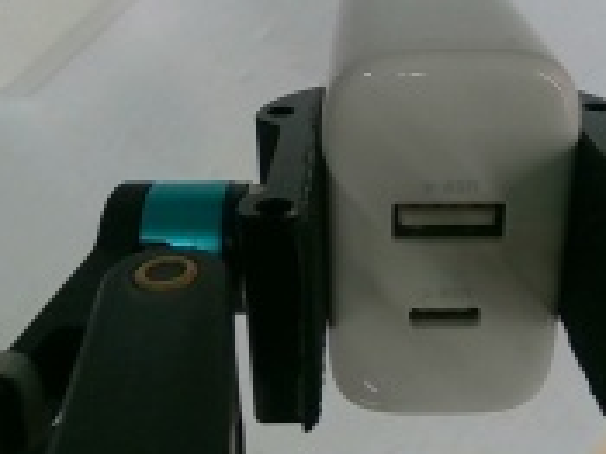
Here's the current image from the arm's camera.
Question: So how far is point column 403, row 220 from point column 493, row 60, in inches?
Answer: Straight line: 0.9 in.

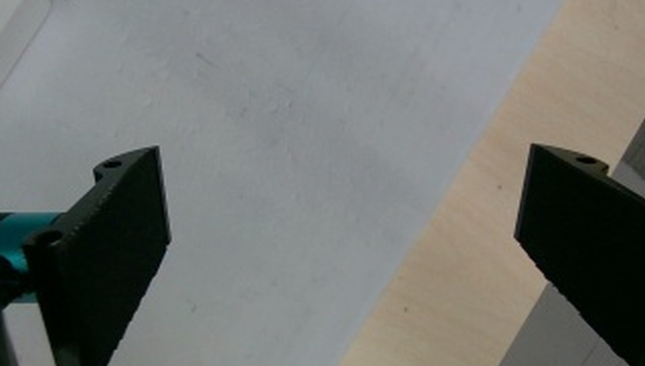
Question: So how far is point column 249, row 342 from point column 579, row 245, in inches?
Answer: Straight line: 9.1 in.

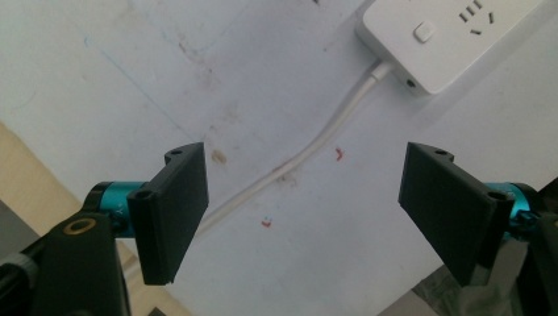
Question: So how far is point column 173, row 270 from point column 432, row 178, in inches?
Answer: Straight line: 3.3 in.

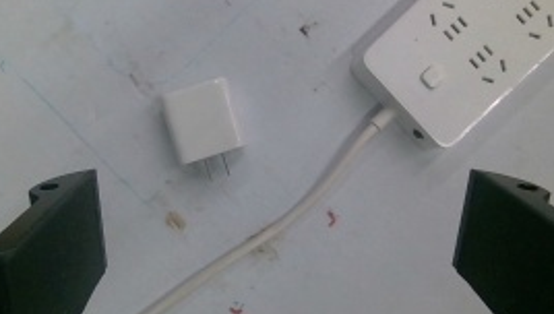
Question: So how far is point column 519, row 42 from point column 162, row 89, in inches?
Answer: Straight line: 9.6 in.

